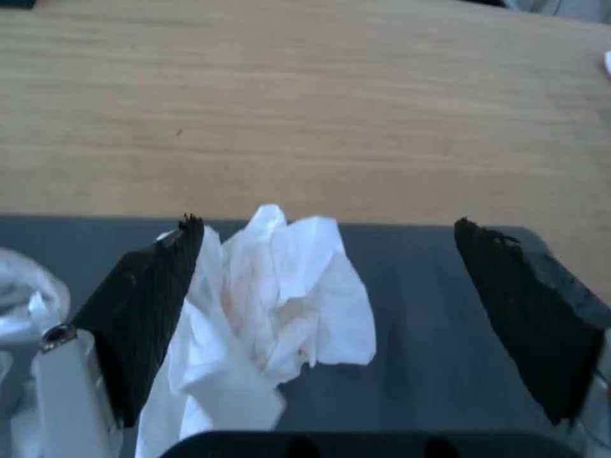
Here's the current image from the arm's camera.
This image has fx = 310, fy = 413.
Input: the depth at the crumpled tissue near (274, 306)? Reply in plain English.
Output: From the lens, the crumpled tissue near (274, 306) is about 118 millimetres away.
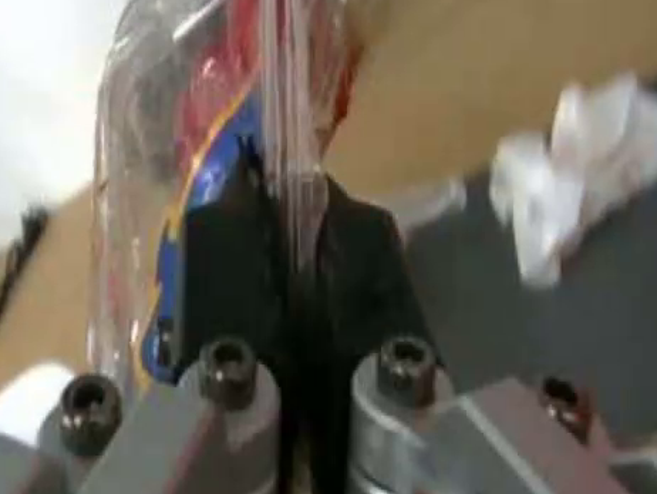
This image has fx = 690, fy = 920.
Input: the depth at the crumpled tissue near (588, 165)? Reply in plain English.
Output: From the lens, the crumpled tissue near (588, 165) is about 385 millimetres away.
